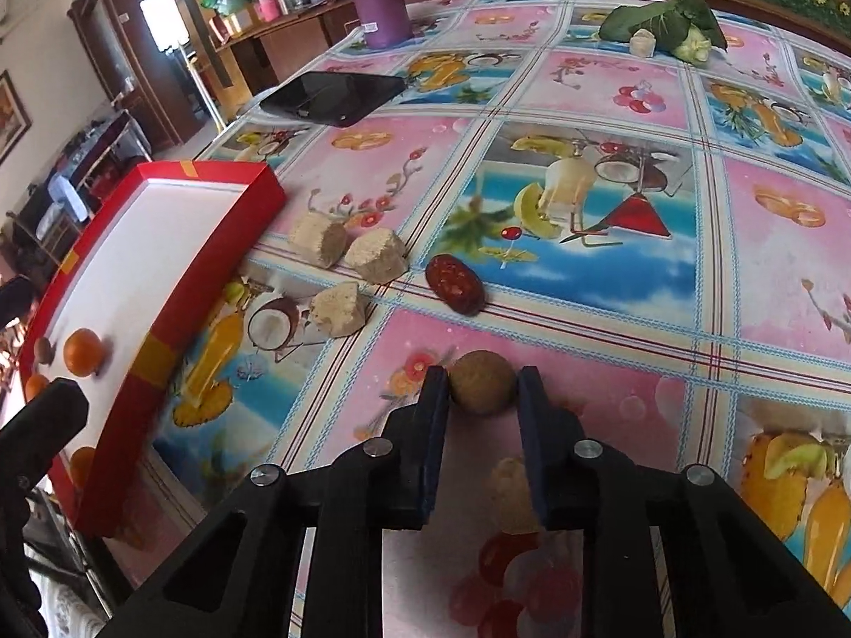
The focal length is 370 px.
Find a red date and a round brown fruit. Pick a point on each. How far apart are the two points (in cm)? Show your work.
Red date: at (454, 284), depth ≈ 14.3 cm
Round brown fruit: at (482, 389), depth ≈ 11.5 cm
Difference in the image plane ≈ 3.4 cm
Depth difference = 14.3 − 11.5 = 2.8 cm
Straight-line distance = √(difference in the image plane² + depth difference²) = √(3.4² + 2.8²) = 4.4 cm
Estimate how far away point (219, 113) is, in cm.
178.1
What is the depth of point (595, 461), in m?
0.072
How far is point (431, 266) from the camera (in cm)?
15.1
